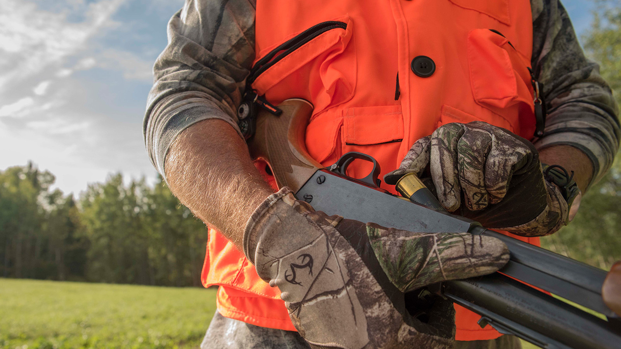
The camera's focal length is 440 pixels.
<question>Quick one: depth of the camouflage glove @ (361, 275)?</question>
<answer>around 33.3 centimetres</answer>
